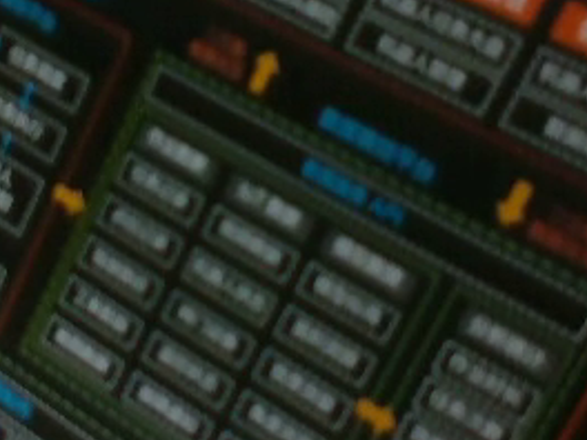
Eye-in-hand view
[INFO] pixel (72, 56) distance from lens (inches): 7
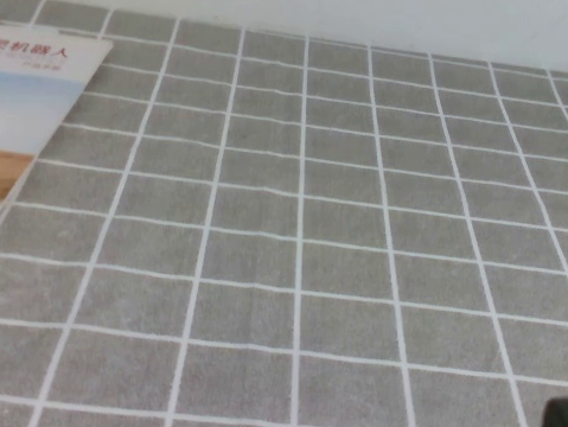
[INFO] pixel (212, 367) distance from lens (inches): 12
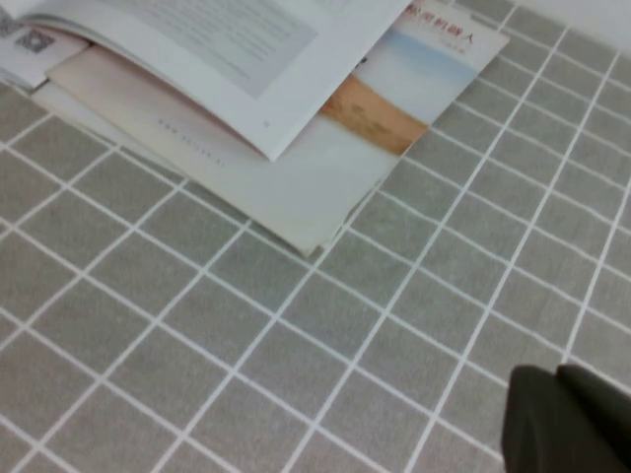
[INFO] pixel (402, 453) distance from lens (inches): 12
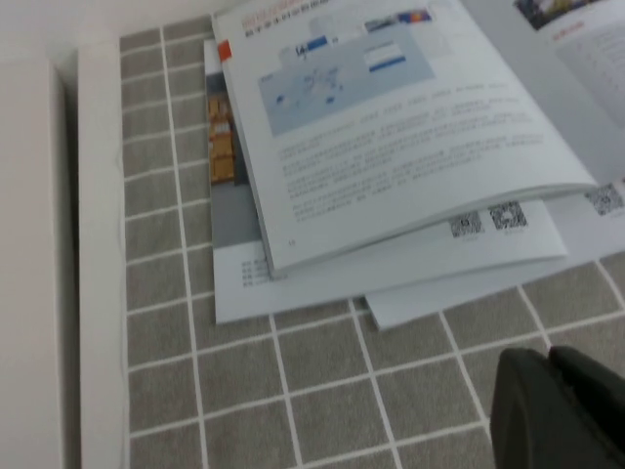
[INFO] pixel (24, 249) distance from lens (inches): 17
